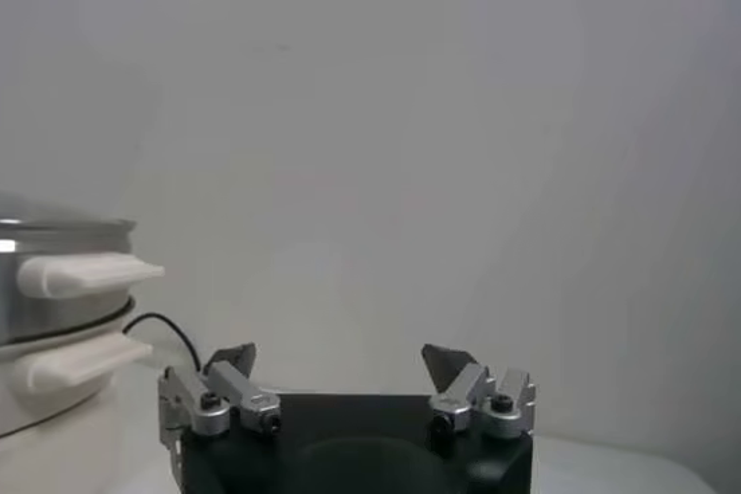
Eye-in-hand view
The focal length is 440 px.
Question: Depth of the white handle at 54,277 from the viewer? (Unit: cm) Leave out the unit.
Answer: 25.1

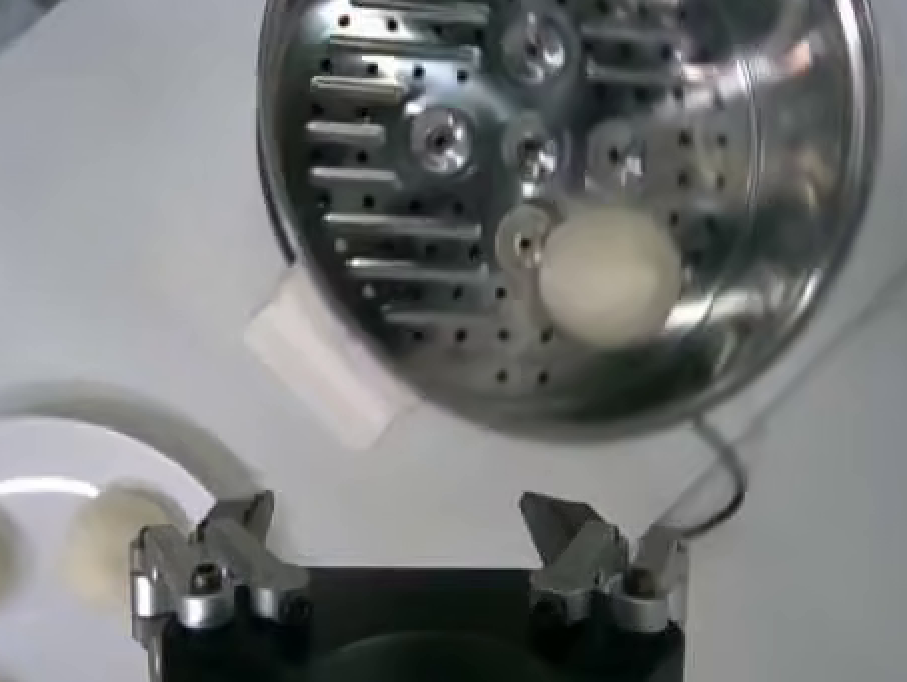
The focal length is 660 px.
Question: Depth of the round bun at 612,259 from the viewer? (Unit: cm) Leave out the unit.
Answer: 32.6

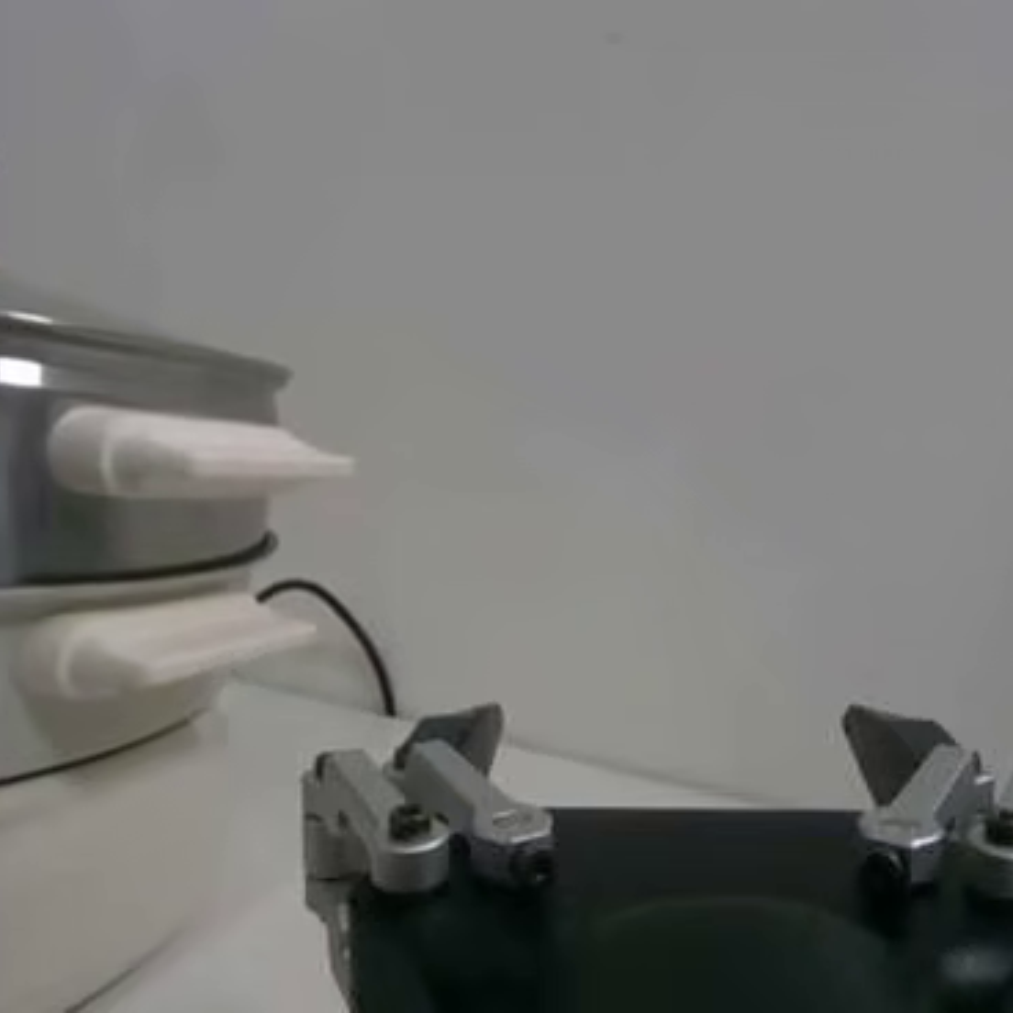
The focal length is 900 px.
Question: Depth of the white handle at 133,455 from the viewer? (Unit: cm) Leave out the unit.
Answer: 23.7

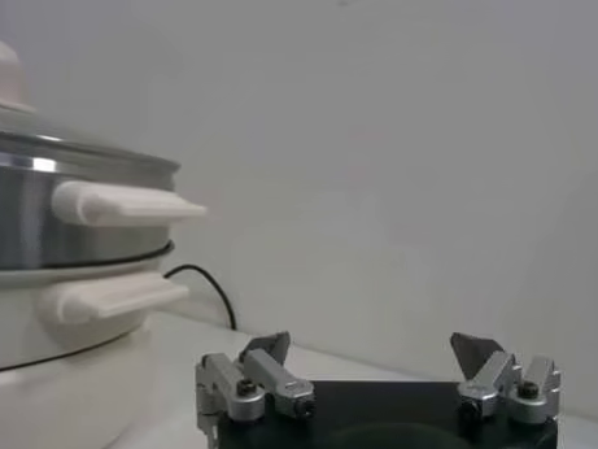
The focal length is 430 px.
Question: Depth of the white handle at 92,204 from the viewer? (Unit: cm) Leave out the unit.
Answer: 22.8

